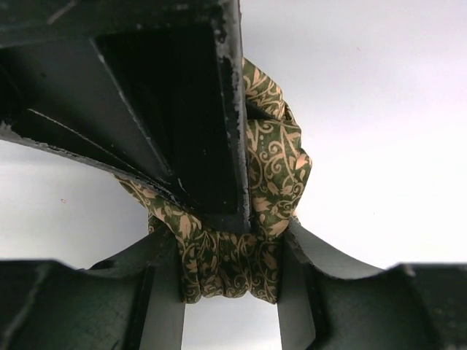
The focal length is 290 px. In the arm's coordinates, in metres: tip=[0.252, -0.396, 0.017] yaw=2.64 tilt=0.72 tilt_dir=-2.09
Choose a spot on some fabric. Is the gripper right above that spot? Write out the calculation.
Fabric: at (228, 264)
Going straight down, the gripper lands at: (232, 211)
Gap right in the image ≈ -0.003 m
Gap up in the image ≈ -0.015 m
Image right, in the arm's axes = (cos(yaw), sin(yaw)) = (cos(2.64), sin(2.64)) = (-0.877, 0.481)
Image up, in the arm's axes = (-sin(yaw), cos(yaw)) = (-0.481, -0.877)
Move = gap right × image right + gap up × image up = -0.003 × (-0.877, 0.481) + (-0.015) × (-0.481, -0.877) = (0.010, 0.012) m
New position = tip + move = (0.252, -0.396) + (0.010, 0.012) = (0.262, -0.384) m
Length of the move = √(0.010² + 0.012²) = 0.016 m
Lined up (within 0.02 m)? 0.016 < 0.02, so yes
